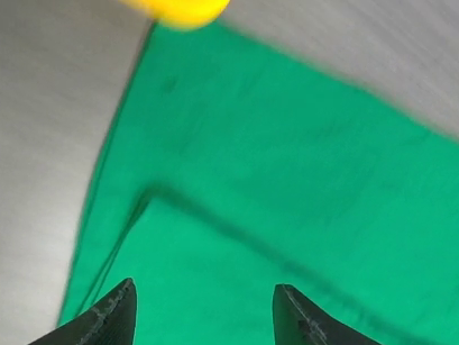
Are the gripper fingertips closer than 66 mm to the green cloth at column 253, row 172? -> No.
